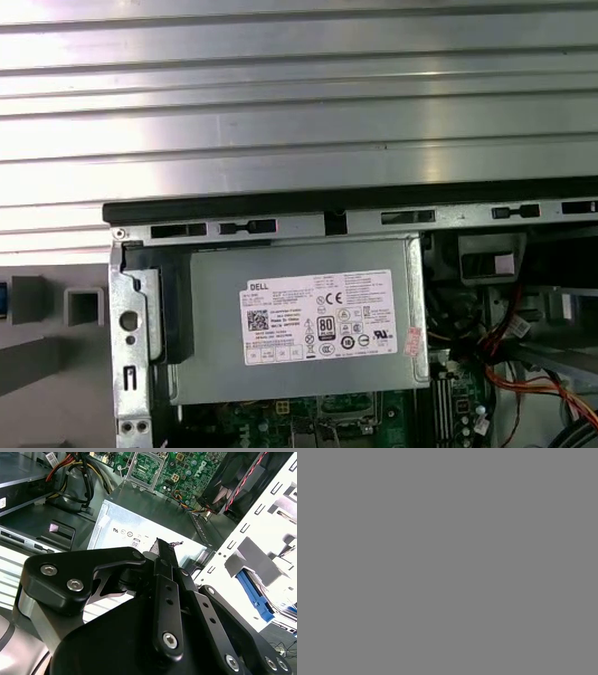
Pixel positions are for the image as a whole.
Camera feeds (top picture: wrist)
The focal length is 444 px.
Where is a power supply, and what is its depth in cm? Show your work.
Location: (300, 328)
Edges: (193, 327), (423, 312)
Span in the image = sqrt((423 - 193)^2 + (327 - 312)^2) = 230 px
Real span ≈ 11.6 cm
Distance from the camera = focal length * real span / span in the image = 444 * 11.6 / 230 = 22.4 cm
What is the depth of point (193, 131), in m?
0.382
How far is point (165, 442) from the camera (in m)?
0.227
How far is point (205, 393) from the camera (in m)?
0.220
